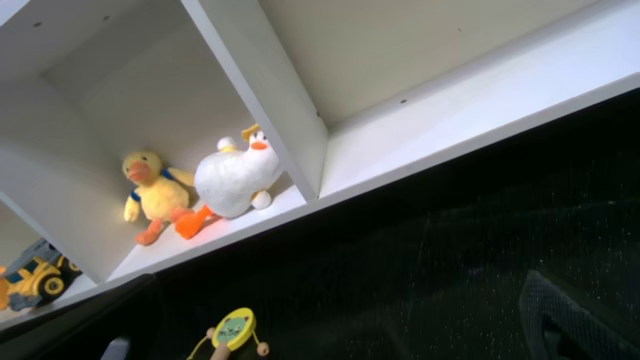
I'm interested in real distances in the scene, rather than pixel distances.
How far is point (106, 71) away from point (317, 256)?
382 mm

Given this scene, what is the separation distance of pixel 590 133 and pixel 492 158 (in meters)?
0.095

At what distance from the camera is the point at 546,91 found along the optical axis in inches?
11.20

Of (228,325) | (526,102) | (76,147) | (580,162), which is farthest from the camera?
(76,147)

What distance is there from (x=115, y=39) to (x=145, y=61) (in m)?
0.043

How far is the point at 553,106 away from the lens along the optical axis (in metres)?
0.262

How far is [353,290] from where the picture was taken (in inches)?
12.88

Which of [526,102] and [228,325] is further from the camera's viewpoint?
[228,325]

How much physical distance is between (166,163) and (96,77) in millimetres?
149

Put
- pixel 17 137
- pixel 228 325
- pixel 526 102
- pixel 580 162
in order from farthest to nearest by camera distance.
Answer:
pixel 17 137, pixel 228 325, pixel 580 162, pixel 526 102

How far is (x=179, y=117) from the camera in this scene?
474 mm

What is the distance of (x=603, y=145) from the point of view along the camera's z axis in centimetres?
32.1

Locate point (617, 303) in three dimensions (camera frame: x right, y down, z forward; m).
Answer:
(0.191, 0.077, 0.208)

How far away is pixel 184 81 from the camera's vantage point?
44.8cm

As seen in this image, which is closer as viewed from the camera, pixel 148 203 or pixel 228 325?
pixel 228 325

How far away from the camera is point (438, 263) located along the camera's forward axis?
0.304 m

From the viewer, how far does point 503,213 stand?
0.314 metres

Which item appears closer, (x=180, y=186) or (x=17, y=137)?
(x=17, y=137)

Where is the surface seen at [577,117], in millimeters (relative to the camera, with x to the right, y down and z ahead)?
(299, -76, 374)

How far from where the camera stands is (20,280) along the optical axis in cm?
44.4

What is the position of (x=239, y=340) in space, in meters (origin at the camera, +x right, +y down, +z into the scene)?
(-0.081, 0.163, 0.336)

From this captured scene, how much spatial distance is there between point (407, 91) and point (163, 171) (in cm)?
38.0

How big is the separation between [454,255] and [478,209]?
0.209ft
